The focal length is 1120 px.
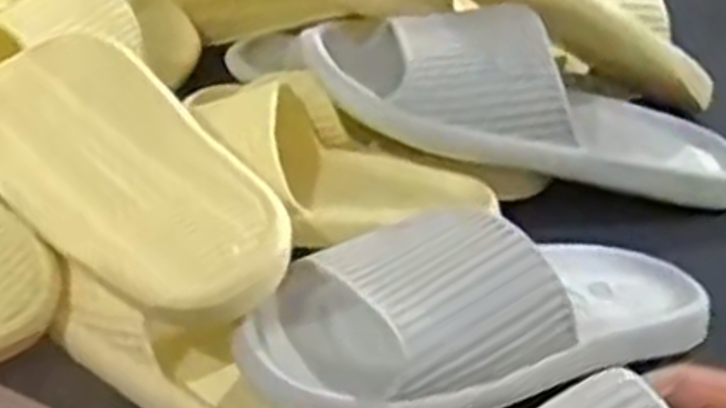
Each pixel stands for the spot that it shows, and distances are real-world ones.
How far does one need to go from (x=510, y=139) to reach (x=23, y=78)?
292mm

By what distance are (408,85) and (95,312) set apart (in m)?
0.26

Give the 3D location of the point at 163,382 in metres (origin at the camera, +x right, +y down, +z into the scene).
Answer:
(-0.090, 0.081, 0.503)

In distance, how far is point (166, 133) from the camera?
56.5 centimetres

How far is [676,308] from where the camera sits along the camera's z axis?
59.5cm

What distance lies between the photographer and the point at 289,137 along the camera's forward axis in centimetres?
67.9

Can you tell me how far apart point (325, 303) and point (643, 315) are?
6.51 inches

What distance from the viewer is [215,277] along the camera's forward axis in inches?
18.62

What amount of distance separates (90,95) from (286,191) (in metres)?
0.12

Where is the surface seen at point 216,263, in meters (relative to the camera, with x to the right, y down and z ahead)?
(-0.062, 0.025, 0.478)

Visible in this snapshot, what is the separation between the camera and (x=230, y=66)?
0.86 metres

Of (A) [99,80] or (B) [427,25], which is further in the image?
(B) [427,25]

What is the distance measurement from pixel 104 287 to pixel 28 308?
0.05m

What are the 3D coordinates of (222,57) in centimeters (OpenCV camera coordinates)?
(-11.2, -11.6, 88.6)

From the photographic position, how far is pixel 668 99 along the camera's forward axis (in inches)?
32.92

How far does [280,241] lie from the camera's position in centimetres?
49.4

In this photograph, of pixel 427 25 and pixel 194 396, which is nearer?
pixel 194 396

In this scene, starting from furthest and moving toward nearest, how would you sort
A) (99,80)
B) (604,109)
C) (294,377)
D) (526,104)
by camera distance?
(604,109) → (526,104) → (99,80) → (294,377)

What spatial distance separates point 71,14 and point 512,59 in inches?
11.19

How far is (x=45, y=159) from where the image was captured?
57.1 cm

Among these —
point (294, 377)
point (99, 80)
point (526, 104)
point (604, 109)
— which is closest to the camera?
point (294, 377)

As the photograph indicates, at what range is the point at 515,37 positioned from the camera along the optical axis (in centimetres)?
68.0
